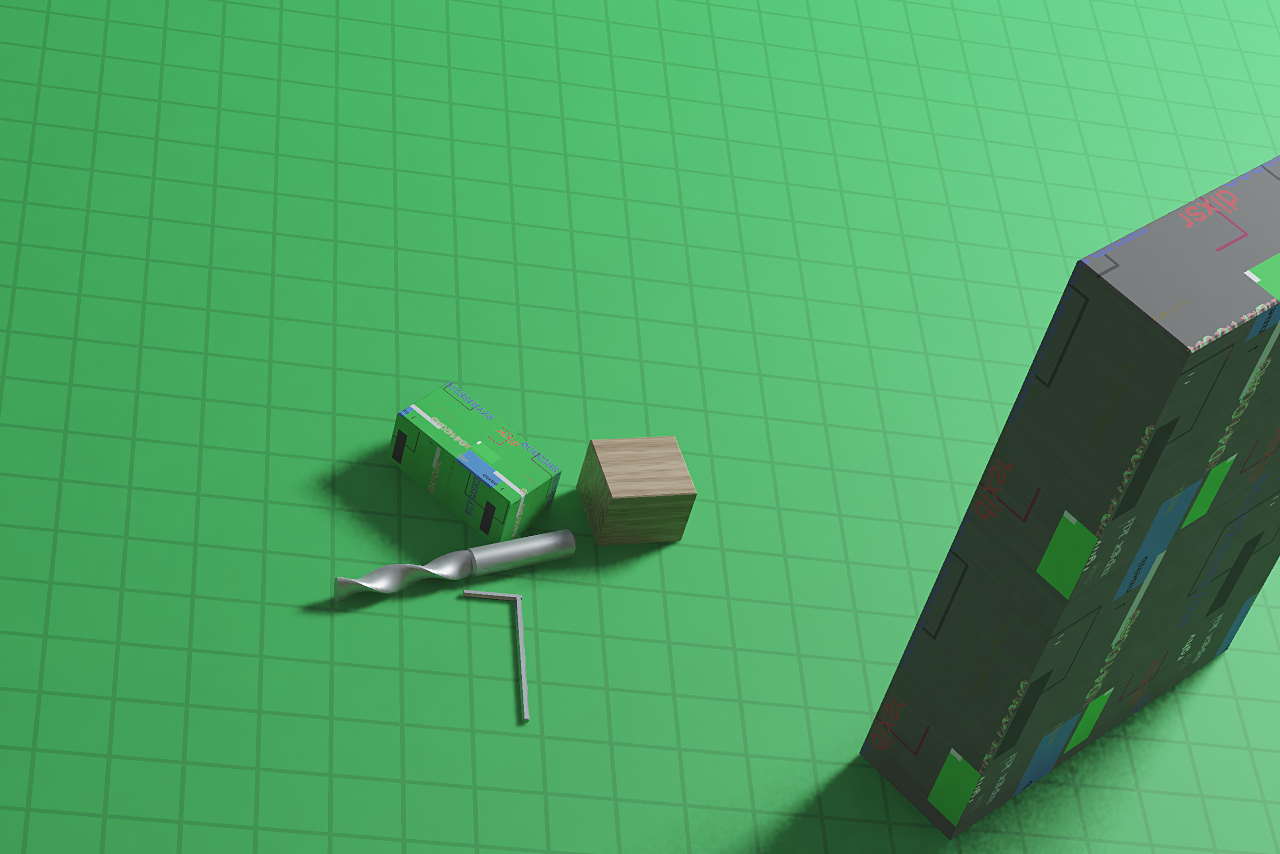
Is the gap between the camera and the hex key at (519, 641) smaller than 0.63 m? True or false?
false

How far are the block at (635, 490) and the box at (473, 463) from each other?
~0.07 m

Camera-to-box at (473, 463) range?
~1.24 m

